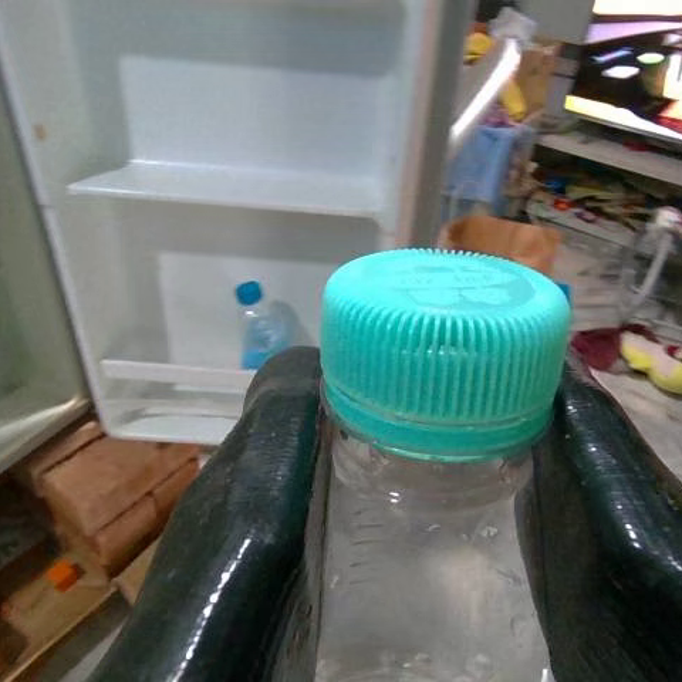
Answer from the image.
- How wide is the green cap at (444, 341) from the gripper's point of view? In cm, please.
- 3.0 cm
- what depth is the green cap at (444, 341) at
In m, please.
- 0.062 m
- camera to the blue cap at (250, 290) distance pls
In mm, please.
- 645 mm
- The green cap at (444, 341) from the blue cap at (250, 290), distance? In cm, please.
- 60.3 cm
